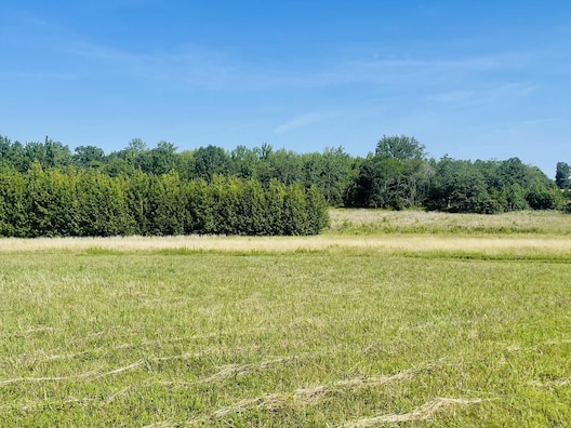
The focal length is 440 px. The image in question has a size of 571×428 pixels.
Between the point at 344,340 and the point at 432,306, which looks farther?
the point at 432,306

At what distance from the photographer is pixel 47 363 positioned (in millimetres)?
6442

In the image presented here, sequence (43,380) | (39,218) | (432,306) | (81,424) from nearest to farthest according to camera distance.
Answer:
(81,424)
(43,380)
(432,306)
(39,218)

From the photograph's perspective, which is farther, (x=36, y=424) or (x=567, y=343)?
(x=567, y=343)

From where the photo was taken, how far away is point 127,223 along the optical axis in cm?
4604

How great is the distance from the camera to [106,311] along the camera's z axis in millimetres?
9693

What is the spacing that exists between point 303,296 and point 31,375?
264 inches

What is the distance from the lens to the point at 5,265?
60.6 feet

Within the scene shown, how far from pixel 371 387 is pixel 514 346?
117 inches

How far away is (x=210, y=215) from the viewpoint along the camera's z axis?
48421 mm

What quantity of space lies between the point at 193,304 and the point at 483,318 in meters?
6.46

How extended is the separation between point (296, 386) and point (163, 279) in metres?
10.1

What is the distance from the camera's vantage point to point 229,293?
12039 mm

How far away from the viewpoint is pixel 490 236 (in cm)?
4293

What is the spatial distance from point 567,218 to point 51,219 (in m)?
66.1

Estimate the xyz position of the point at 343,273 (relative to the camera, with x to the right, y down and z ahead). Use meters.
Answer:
(2.16, 2.24, 16.41)

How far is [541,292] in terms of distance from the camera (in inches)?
473

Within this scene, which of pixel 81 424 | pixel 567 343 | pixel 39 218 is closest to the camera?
pixel 81 424

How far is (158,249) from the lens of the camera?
2799 cm

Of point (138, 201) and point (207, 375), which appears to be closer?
point (207, 375)

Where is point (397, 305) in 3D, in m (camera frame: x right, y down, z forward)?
(2.62, 2.14, 10.26)

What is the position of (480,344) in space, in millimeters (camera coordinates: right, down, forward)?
(3110, 2079, 6935)

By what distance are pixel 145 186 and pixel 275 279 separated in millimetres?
36590
